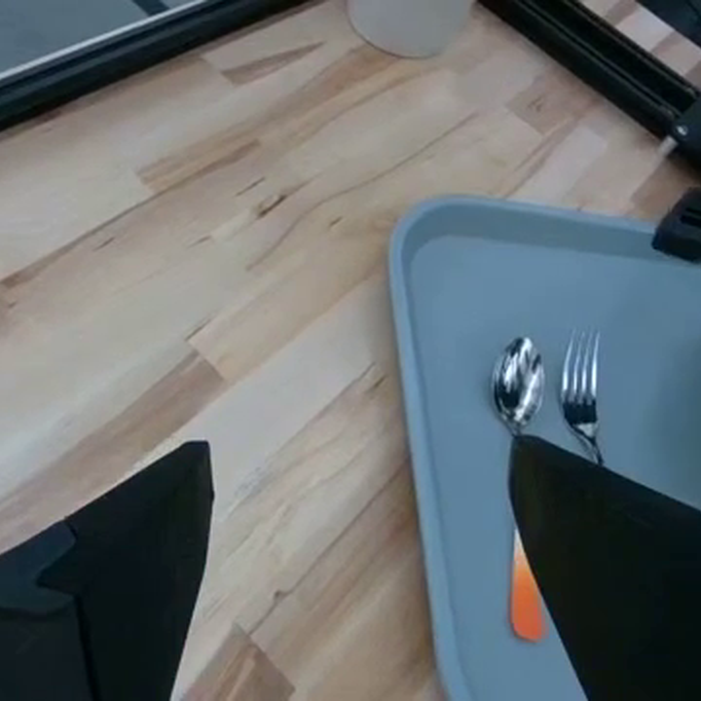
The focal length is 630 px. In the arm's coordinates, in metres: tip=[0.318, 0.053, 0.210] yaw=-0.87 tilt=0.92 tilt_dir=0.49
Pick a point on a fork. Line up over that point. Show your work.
Fork: at (583, 382)
Going straight down, the gripper lands at: (199, 633)
Offset right in the picture ≈ 0.238 m
Offset up in the picture ≈ 0.160 m
Picture right, in the arm's axes = (cos(yaw), sin(yaw)) = (cos(-0.87), sin(-0.87)) = (0.645, -0.764)
Picture up, in the arm's axes = (-sin(yaw), cos(yaw)) = (0.764, 0.645)
Move = offset right × picture right + offset up × picture up = 0.238 × (0.645, -0.764) + 0.160 × (0.764, 0.645) = (0.276, -0.079) m
Goal = tip + move = (0.318, 0.053) + (0.276, -0.079) = (0.594, -0.026) m
Distance to move = √(0.276² + (-0.079)²) = 0.287 m
Lined up before moving (within 0.02 m)? 0.287 ≥ 0.02, so no
